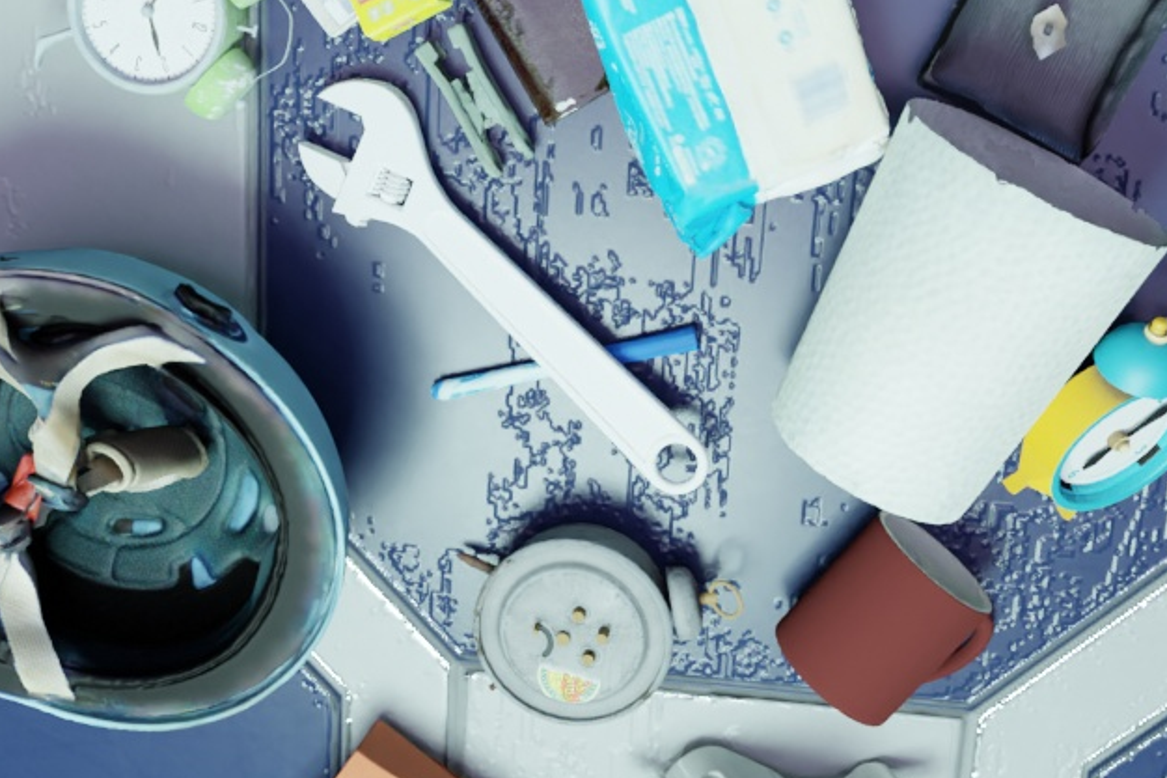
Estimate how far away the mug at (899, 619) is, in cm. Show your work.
Opposite edges: (954, 554), (820, 697)
Actual span ≈ 10.0 cm
Span in the image = √((954 − 820)² + (697 − 554)²) = 196 px
Focal length ≈ 1710 px
Distance from the camera = focal length × actual span / span in the image = 1710 × 10.0 / 196 = 87.2 cm
